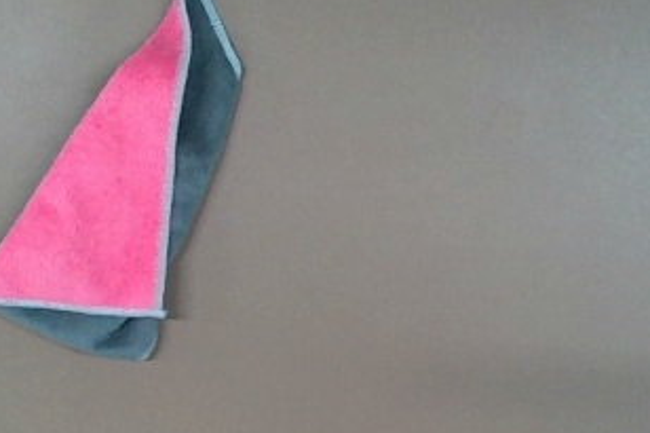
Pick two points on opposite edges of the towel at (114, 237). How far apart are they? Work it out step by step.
Real size ≈ 22.4 cm
Edge pixels: (45, 334), (239, 65)
Size in the image = √((239 - 45)² + (334 - 65)²) = 332 px
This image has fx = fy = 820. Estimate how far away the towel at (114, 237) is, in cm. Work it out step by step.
Depth = focal length × real size / size in the image = 820 × 22.4 / 332 = 55.3 cm
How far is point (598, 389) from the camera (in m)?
0.58
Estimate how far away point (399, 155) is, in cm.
55.3
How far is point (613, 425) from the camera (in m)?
0.59
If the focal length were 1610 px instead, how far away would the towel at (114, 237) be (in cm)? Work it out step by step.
Depth = focal length × real size / size in the image = 1610 × 22.4 / 332 = 108.6 cm
